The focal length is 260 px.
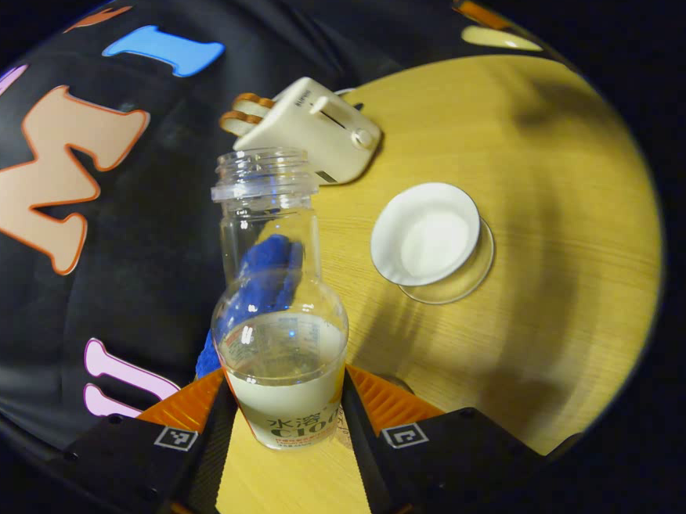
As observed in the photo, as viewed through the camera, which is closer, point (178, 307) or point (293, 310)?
point (293, 310)

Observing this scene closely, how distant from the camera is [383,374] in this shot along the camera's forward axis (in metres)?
0.185

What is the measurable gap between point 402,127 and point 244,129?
0.241 metres

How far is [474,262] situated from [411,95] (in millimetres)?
391

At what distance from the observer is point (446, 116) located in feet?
0.941

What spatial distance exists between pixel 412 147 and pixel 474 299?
0.242 meters

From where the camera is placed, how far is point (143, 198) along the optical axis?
0.323 metres

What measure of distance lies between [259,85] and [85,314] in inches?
25.24

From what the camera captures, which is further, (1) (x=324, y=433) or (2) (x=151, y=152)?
(2) (x=151, y=152)

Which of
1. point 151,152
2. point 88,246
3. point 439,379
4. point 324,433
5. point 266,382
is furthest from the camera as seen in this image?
point 151,152

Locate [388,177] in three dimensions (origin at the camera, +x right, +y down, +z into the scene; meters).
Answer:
(0.063, -0.116, 0.309)

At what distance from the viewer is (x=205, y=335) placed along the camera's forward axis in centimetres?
45.1

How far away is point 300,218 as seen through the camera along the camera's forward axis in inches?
3.30

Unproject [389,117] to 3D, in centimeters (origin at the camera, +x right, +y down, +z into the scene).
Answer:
(9.4, -26.9, 36.7)

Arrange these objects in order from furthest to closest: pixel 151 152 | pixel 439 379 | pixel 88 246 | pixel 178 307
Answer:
pixel 178 307 → pixel 151 152 → pixel 88 246 → pixel 439 379

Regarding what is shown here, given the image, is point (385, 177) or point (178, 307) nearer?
point (385, 177)

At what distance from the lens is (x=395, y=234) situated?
18.7 centimetres

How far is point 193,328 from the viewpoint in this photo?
1.412ft

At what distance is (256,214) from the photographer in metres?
0.077

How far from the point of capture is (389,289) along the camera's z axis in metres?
0.228

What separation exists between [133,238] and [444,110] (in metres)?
0.563

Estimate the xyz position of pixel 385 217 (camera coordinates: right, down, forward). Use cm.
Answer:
(3.4, -3.5, 19.2)

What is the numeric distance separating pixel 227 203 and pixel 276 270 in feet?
0.103
